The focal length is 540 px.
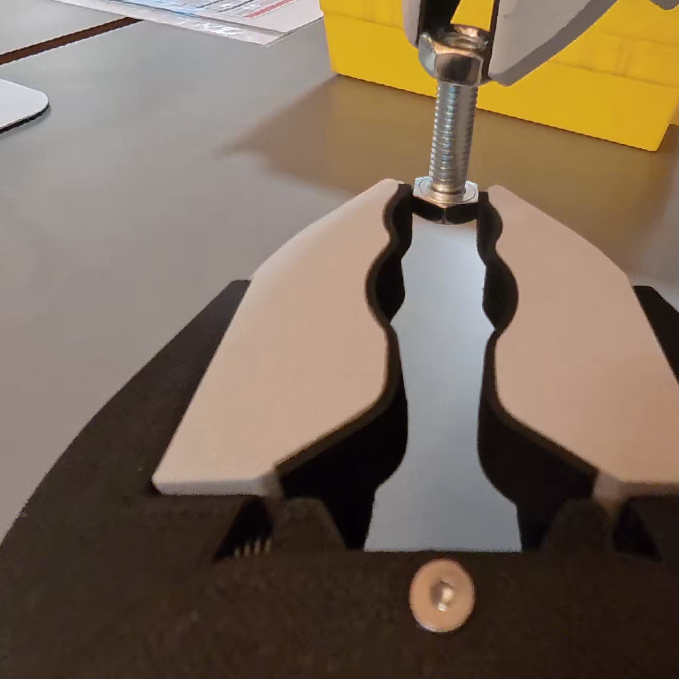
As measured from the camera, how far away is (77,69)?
1.450 ft

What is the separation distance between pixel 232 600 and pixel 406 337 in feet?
0.620

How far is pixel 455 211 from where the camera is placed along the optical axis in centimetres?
12.5

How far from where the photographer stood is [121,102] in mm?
402

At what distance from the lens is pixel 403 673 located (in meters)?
0.052

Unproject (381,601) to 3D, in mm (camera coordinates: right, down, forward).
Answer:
(5, 23, 56)

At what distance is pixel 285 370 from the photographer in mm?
83

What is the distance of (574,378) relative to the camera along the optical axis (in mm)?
73

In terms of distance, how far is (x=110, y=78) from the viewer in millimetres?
433

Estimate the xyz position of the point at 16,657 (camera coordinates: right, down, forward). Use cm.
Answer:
(-2.7, 2.7, 6.4)

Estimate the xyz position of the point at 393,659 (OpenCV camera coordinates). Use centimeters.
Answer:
(0.6, 2.6, 5.3)

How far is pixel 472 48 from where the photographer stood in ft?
0.329

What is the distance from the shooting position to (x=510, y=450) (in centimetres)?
7.2
